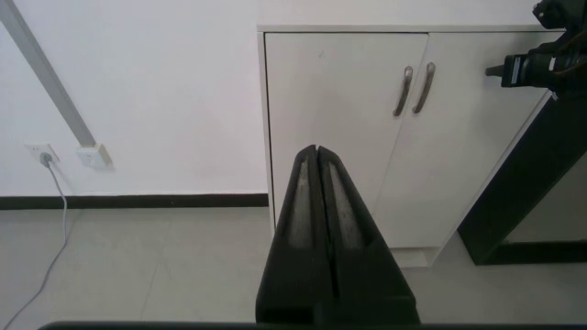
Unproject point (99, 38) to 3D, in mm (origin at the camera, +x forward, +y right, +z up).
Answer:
(683, -438, 298)

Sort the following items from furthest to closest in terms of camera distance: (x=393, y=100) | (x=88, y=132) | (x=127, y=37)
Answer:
(x=88, y=132), (x=127, y=37), (x=393, y=100)

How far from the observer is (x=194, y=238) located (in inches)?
39.81

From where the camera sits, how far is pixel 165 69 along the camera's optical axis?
73.8 cm

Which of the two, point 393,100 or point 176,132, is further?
point 176,132

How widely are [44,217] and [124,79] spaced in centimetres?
67.6

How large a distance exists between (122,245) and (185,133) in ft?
1.49

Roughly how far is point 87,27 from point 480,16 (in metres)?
0.77

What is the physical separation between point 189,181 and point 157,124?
0.774ft

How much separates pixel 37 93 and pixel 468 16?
974mm

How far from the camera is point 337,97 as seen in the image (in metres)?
0.49

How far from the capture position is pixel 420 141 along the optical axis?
0.57m

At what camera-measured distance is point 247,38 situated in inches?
27.07

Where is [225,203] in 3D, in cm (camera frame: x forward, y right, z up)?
(108.5, -23.9, -12.7)

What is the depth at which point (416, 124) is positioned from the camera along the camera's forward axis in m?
0.54

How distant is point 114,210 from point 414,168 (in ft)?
3.32

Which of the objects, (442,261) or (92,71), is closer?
(92,71)

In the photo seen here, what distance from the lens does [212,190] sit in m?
1.05

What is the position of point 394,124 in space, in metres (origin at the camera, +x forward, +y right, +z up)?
(0.539, 0.185, 0.080)

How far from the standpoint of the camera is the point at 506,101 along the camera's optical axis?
20.43 inches

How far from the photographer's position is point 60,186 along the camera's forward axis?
101.3 cm

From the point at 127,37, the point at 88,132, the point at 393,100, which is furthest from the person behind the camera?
the point at 88,132

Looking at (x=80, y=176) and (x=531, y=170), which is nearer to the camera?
(x=531, y=170)
